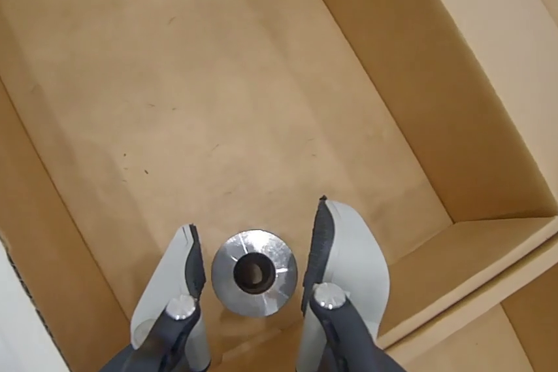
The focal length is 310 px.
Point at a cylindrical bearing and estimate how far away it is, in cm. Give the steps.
Position in the image: (254, 267)
Opposite edges: (254, 229), (254, 316)
Size in pixels = 316 - 229 = 87 px
True size: about 3.6 cm
Distance from the camera = focal length * true size / size in pixels = 310 * 3.6 / 87 = 12.8 cm
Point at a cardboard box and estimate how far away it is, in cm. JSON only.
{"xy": [132, 67], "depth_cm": 18.5}
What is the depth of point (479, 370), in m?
0.189
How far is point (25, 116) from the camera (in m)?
0.178
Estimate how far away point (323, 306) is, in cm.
8.6
